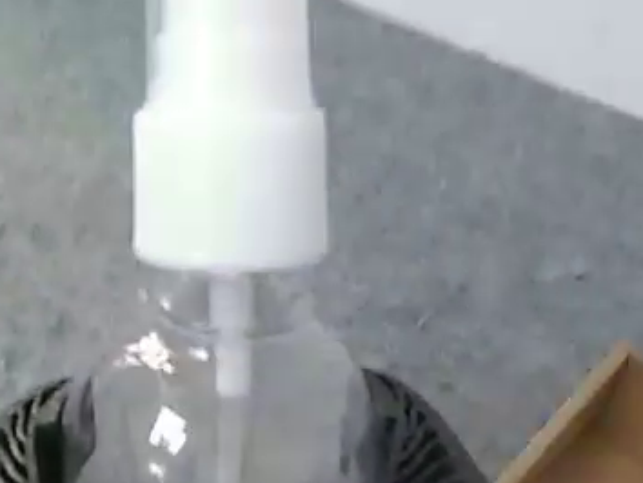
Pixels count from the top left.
Tell me which of point (160, 389) and point (371, 157) is more distant from the lens.
Answer: point (371, 157)
Tell me which of point (246, 347) and point (404, 146) is more distant from the lens.
Answer: point (404, 146)
Tell me which of point (516, 291) and point (133, 442) is more distant from the lens.
Answer: point (516, 291)
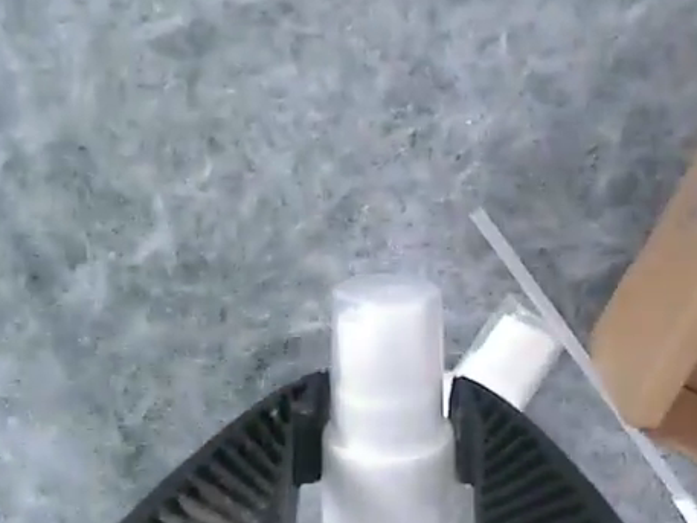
Tell me which of point (652, 19) and the grey tabletop seen at (110, 151) is more distant from the lens.
Answer: the grey tabletop seen at (110, 151)
